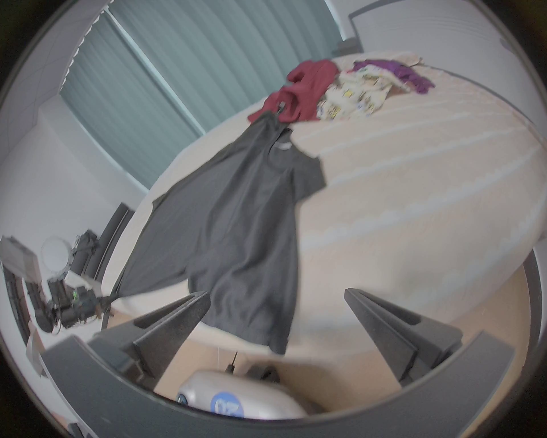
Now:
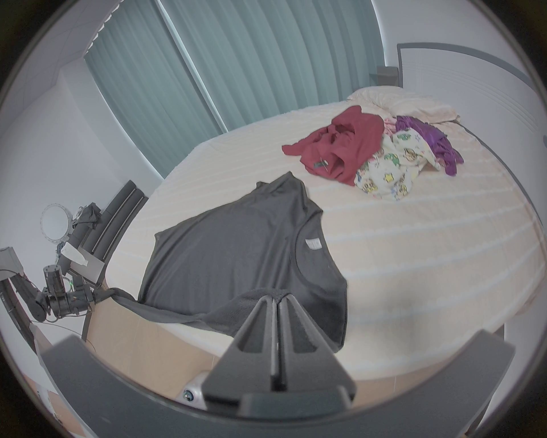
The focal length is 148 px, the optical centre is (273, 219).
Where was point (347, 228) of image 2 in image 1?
[316, 148]
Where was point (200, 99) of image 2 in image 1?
[174, 109]
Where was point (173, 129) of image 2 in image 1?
[154, 144]
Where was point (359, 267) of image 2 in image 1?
[338, 174]
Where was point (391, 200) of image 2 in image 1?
[361, 117]
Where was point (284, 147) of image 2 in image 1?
[249, 117]
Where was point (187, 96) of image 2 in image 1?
[161, 108]
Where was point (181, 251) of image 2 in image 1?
[154, 232]
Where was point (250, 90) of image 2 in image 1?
[220, 89]
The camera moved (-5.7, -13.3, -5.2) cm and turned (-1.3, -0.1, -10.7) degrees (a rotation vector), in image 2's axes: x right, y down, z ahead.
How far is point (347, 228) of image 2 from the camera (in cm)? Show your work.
In image 1: (316, 148)
Lens distortion: too large to triangulate
Depth: about 29.0 cm
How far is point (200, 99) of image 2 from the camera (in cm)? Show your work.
In image 1: (174, 109)
Lens distortion: too large to triangulate
Depth: about 128.8 cm
